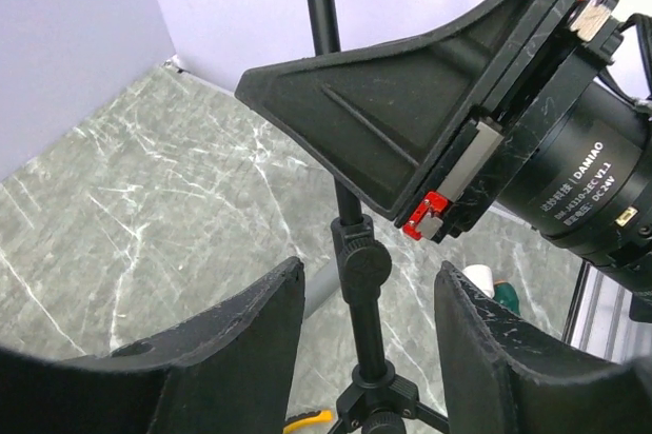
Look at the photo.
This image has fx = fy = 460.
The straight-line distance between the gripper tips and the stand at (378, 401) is 11.2 centimeters.
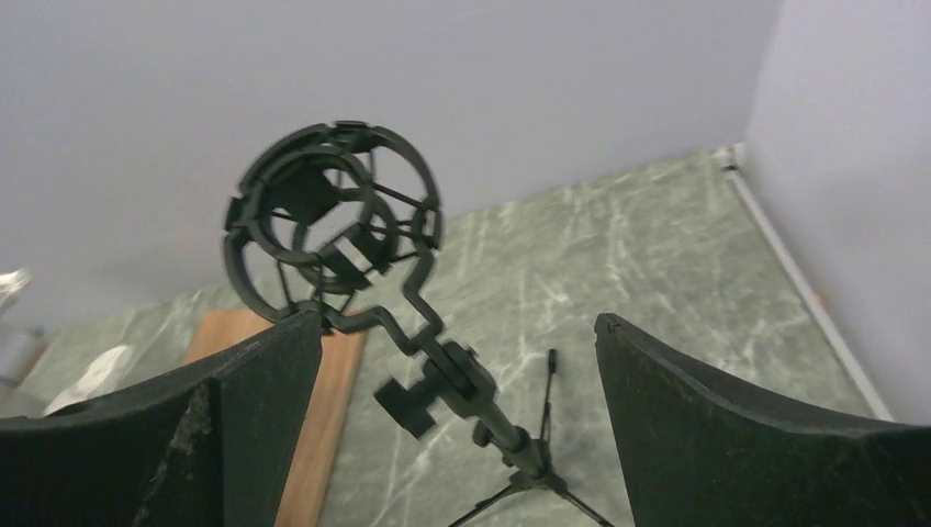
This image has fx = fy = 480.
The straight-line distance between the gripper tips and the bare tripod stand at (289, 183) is 10.6 centimeters.
